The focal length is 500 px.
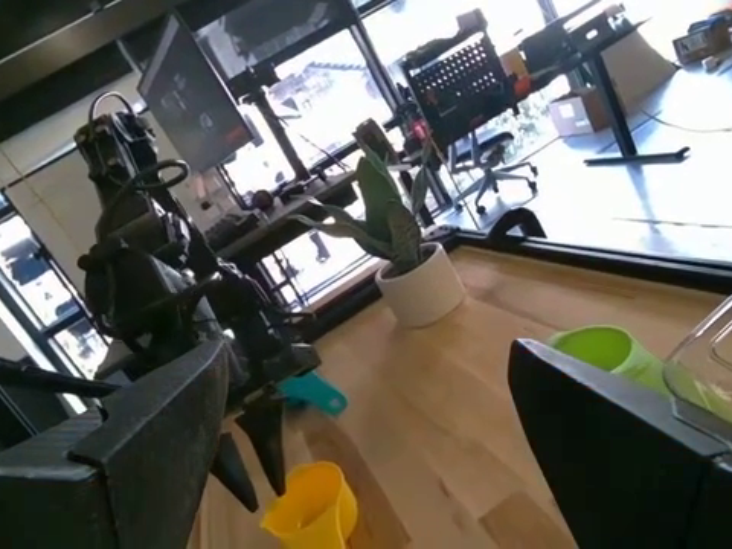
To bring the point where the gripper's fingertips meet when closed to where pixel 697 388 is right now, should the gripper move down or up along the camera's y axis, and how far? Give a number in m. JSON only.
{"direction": "down", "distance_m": 0.033}

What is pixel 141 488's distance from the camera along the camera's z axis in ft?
0.210

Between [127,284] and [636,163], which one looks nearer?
[127,284]

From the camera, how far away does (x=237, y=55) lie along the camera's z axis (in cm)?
351.9

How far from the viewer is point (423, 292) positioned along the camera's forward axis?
0.628 meters

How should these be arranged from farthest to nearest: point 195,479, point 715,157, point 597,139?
point 597,139
point 715,157
point 195,479

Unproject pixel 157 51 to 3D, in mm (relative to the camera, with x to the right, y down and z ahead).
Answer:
(-543, -582, 1247)

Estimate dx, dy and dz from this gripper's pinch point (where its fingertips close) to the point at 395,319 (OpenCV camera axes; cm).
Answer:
(3.9, 4.5, 59.9)

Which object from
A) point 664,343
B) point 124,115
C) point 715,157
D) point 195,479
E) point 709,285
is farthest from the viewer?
point 715,157

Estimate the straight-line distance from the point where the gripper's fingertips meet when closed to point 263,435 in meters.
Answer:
0.319

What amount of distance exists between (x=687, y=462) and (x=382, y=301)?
2.391ft

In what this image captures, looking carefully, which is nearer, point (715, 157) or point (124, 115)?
point (124, 115)

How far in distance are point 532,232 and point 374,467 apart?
0.436 metres

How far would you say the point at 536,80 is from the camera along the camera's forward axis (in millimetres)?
2606

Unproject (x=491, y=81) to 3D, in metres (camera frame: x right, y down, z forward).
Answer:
(0.606, -0.937, 2.458)

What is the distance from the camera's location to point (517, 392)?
0.347 ft

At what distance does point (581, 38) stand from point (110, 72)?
10.096 ft

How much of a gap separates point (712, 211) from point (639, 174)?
2.652 ft

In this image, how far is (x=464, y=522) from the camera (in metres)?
0.348

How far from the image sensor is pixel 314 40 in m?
3.538

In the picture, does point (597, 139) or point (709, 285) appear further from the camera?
point (597, 139)

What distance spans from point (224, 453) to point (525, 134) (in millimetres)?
3997

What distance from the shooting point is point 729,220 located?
2148 mm

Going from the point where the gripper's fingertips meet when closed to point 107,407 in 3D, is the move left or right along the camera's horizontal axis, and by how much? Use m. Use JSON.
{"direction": "left", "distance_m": 0.039}

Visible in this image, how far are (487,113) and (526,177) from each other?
1474 mm

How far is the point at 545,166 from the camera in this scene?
396.9 cm

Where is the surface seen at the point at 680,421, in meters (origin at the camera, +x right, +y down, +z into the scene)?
(0.044, 0.021, 0.073)
